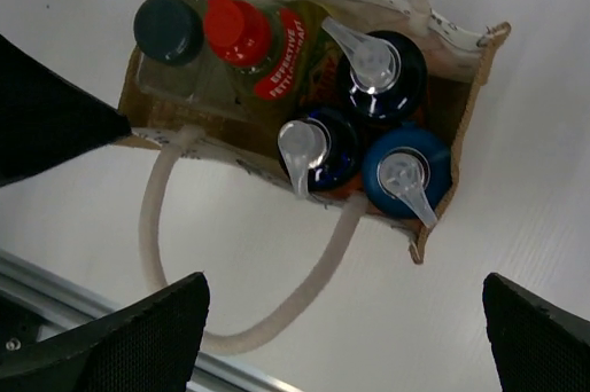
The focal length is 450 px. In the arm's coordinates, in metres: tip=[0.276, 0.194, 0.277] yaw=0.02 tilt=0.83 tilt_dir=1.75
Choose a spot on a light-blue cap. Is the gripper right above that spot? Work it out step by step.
Light-blue cap: at (406, 174)
Spot straight below the gripper: (394, 224)
Error right in the picture ≈ 0.017 m
Error up in the picture ≈ 0.039 m
Picture right, in the arm's axes = (cos(yaw), sin(yaw)) = (cos(0.02), sin(0.02)) = (1.000, 0.020)
Picture up, in the arm's axes = (-sin(yaw), cos(yaw)) = (-0.020, 1.000)
Move = error right × picture right + error up × picture up = 0.017 × (1.000, 0.020) + 0.039 × (-0.020, 1.000) = (0.016, 0.039) m
Goal = tip + move = (0.276, 0.194) + (0.016, 0.039) = (0.292, 0.233) m
Distance to move = √(0.016² + 0.039²) = 0.042 m
Lined up (within 0.02 m)? 0.042 ≥ 0.02, so no
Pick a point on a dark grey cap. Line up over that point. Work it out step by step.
Dark grey cap: at (167, 30)
Spot straight below the gripper: (394, 224)
Error right in the picture ≈ -0.111 m
Error up in the picture ≈ 0.114 m
Picture right, in the arm's axes = (cos(yaw), sin(yaw)) = (cos(0.02), sin(0.02)) = (1.000, 0.020)
Picture up, in the arm's axes = (-sin(yaw), cos(yaw)) = (-0.020, 1.000)
Move = error right × picture right + error up × picture up = -0.111 × (1.000, 0.020) + 0.114 × (-0.020, 1.000) = (-0.113, 0.112) m
Goal = tip + move = (0.276, 0.194) + (-0.113, 0.112) = (0.163, 0.306) m
Distance to move = √((-0.113)² + 0.112²) = 0.159 m
Lined up already (within 0.02 m)? 0.159 ≥ 0.02, so no
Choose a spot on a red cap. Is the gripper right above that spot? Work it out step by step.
Red cap: at (237, 25)
Spot straight below the gripper: (394, 224)
Error right in the picture ≈ -0.062 m
Error up in the picture ≈ 0.106 m
Picture right, in the arm's axes = (cos(yaw), sin(yaw)) = (cos(0.02), sin(0.02)) = (1.000, 0.020)
Picture up, in the arm's axes = (-sin(yaw), cos(yaw)) = (-0.020, 1.000)
Move = error right × picture right + error up × picture up = -0.062 × (1.000, 0.020) + 0.106 × (-0.020, 1.000) = (-0.064, 0.105) m
Goal = tip + move = (0.276, 0.194) + (-0.064, 0.105) = (0.212, 0.299) m
Distance to move = √((-0.064)² + 0.105²) = 0.123 m
Lined up (within 0.02 m)? 0.123 ≥ 0.02, so no
